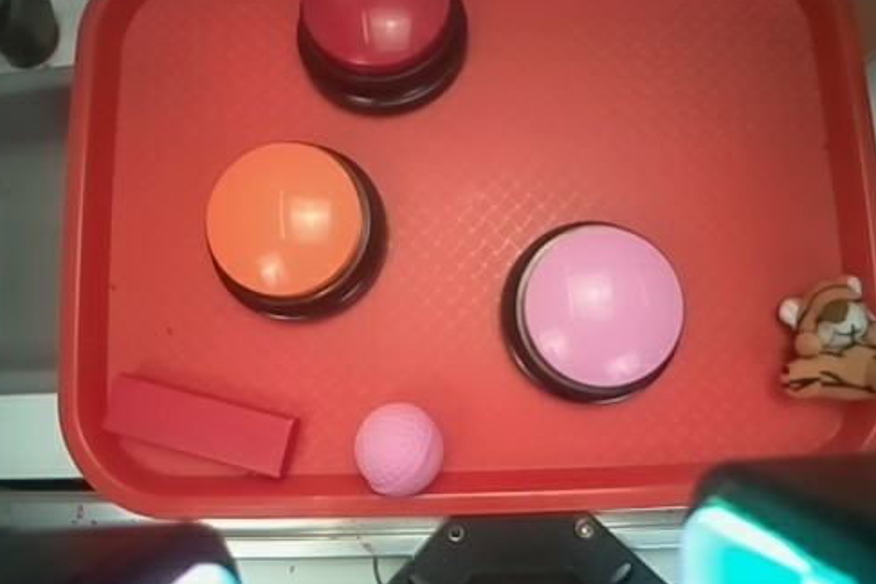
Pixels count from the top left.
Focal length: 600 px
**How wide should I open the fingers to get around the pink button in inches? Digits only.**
2.9

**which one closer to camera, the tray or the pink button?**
pink button

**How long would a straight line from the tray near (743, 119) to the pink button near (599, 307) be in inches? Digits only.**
5.6

